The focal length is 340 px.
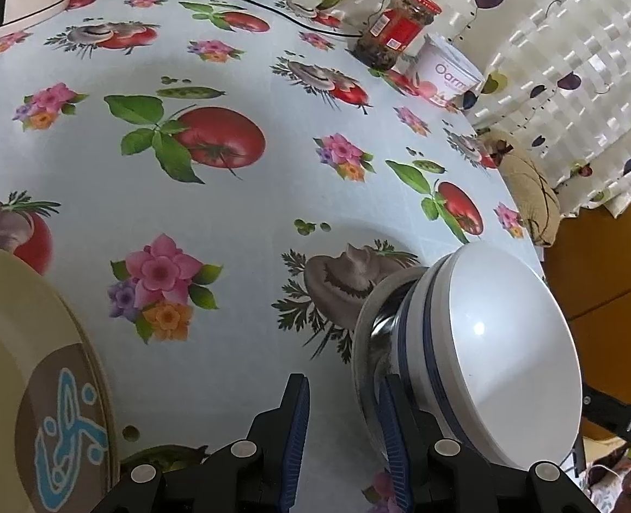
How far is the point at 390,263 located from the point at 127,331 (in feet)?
0.57

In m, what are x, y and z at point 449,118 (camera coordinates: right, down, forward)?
(0.203, -0.222, 0.465)

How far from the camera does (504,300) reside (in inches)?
5.90

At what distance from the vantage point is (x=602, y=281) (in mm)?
720

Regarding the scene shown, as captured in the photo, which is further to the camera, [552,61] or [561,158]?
[561,158]

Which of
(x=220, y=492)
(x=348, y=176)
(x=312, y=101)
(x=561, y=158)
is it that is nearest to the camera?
(x=220, y=492)

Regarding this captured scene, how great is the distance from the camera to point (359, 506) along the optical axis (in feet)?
0.45

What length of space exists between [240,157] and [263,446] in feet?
0.62

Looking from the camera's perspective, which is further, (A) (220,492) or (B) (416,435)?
(B) (416,435)

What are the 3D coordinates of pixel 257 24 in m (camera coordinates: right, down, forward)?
(-0.080, -0.303, 0.355)

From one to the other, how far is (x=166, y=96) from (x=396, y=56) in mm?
343

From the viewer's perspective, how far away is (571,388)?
126 millimetres

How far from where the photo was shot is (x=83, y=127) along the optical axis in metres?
0.17

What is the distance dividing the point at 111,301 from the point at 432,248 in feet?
0.77

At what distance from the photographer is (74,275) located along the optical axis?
13.5 cm

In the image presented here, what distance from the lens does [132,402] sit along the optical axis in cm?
12.1

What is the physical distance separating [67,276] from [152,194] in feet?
0.22

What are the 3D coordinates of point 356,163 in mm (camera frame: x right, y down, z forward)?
(33, -79, 276)

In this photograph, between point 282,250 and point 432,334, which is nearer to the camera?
point 432,334

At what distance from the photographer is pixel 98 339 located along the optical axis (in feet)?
0.42

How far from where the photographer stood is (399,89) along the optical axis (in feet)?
1.42

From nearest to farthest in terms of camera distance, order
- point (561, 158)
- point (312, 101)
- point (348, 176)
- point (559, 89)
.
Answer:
point (348, 176) < point (312, 101) < point (559, 89) < point (561, 158)

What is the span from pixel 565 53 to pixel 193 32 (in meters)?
0.66
